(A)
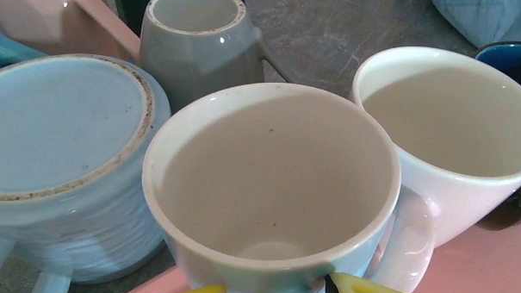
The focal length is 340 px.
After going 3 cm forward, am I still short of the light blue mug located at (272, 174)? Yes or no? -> yes
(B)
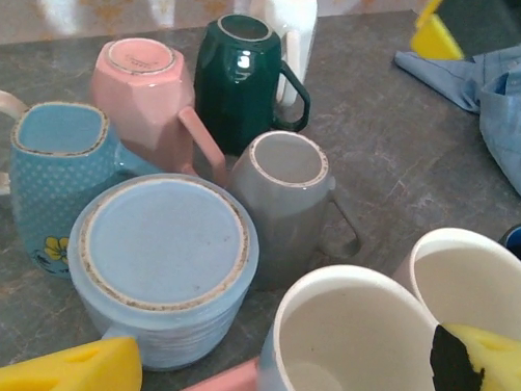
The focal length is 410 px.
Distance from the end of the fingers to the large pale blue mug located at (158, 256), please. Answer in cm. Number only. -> 14.1
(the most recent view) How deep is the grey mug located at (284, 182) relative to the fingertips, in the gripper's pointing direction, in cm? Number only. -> 15.6
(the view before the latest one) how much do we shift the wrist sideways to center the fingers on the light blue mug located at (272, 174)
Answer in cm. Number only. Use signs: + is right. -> -0.2
